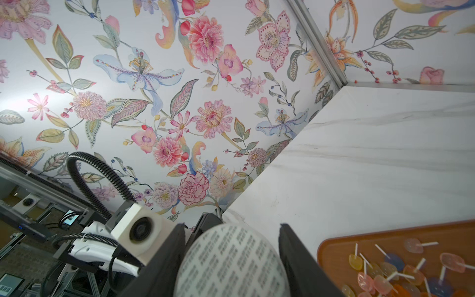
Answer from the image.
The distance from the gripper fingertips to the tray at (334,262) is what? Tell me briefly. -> Around 370 mm to the tray at (334,262).
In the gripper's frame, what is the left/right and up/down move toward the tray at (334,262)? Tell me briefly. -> It's 209 mm to the right and 271 mm down.
